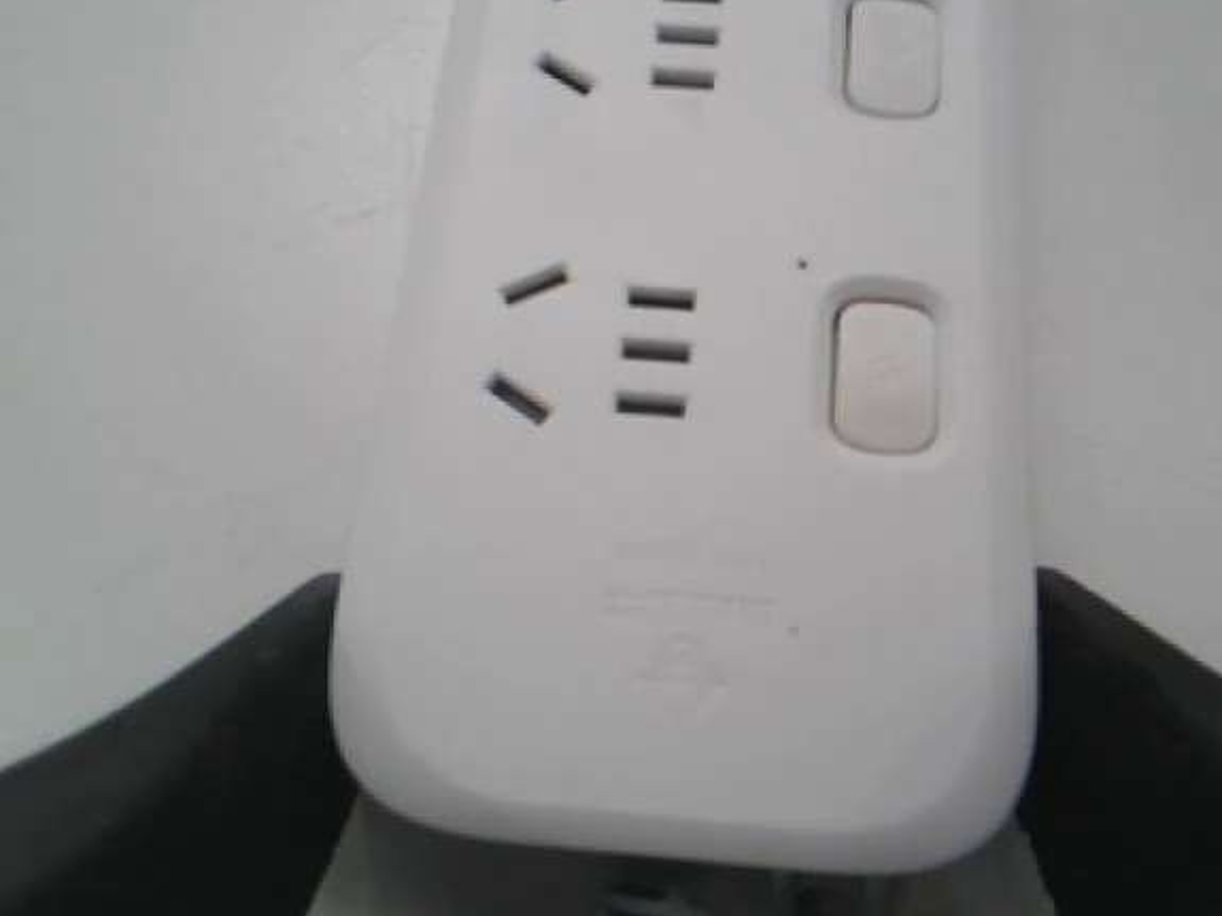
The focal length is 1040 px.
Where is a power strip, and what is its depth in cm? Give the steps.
Pixel: (700, 502)
Opposite edges: (394, 410), (1019, 410)
Size in the image = 1019 - 394 = 625 px
Physical size ~ 6.3 cm
Depth = focal length * physical size / size in the image = 1040 * 6.3 / 625 = 10.5 cm
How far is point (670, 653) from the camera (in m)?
0.095
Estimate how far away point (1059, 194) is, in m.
0.158
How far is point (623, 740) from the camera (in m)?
0.092
